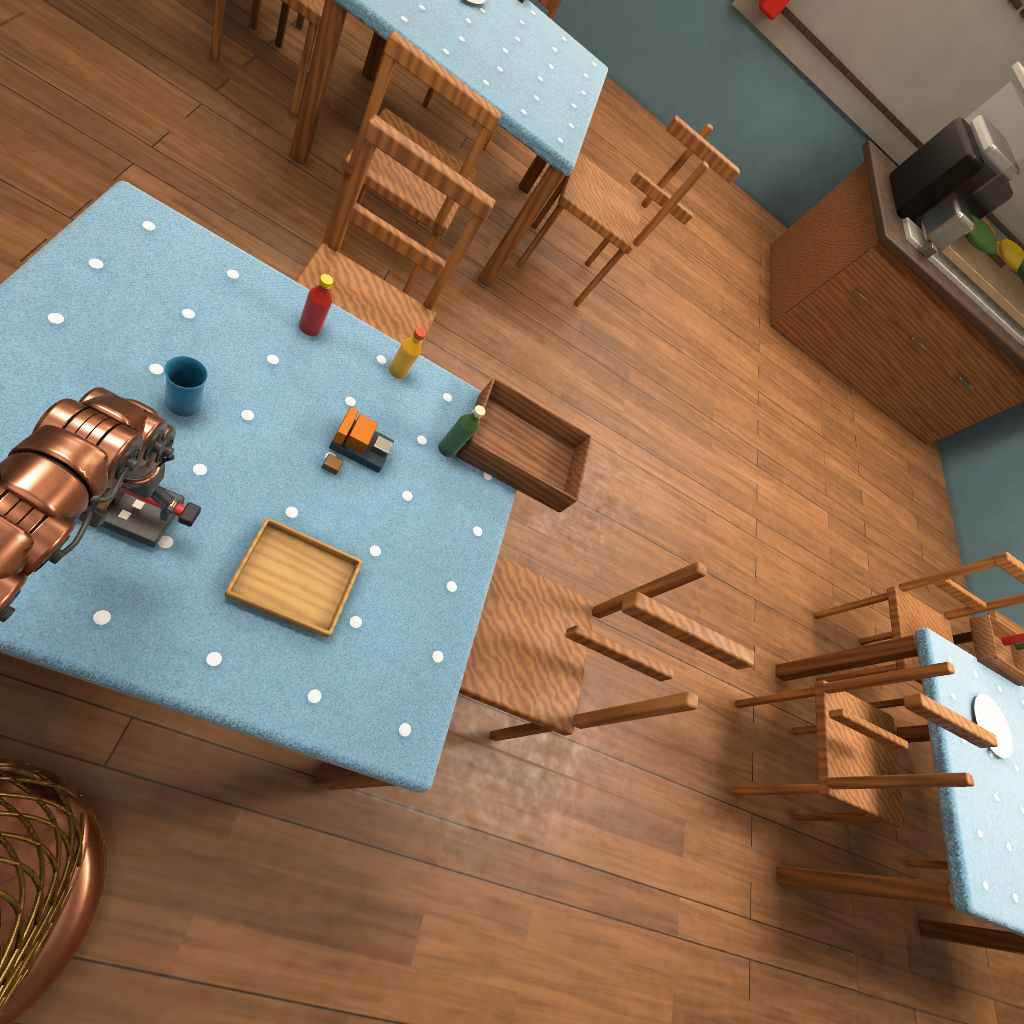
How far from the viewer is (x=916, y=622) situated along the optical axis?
293.5 centimetres

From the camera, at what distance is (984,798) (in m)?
2.169

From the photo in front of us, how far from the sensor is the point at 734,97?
15.170 ft

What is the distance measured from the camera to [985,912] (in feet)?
6.339

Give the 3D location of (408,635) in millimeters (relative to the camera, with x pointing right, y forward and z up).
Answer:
(-230, 1334, -275)

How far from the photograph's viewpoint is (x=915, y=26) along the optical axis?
4.033 m

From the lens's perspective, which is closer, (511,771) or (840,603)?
(511,771)

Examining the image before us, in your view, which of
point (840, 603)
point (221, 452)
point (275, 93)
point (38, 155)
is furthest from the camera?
point (840, 603)

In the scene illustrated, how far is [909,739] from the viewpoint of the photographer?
3.239m

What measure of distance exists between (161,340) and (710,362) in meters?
3.290

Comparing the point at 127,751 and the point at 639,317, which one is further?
the point at 639,317

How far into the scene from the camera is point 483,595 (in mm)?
1470

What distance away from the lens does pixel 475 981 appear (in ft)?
5.964

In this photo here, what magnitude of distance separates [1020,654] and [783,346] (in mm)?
2566

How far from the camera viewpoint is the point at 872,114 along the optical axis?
14.711 feet

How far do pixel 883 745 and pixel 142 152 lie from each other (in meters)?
3.804

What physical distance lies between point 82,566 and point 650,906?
2.164 m

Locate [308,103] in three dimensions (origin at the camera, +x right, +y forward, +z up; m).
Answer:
(-0.853, 2.512, 1.713)

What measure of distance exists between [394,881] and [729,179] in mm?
3166

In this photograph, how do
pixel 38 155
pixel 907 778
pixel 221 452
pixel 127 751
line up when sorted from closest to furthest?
1. pixel 221 452
2. pixel 127 751
3. pixel 907 778
4. pixel 38 155

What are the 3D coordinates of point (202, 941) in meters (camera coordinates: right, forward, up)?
(-0.798, 1.545, -1.107)

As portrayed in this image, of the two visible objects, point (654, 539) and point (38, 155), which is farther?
point (654, 539)

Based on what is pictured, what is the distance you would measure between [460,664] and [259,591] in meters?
0.463
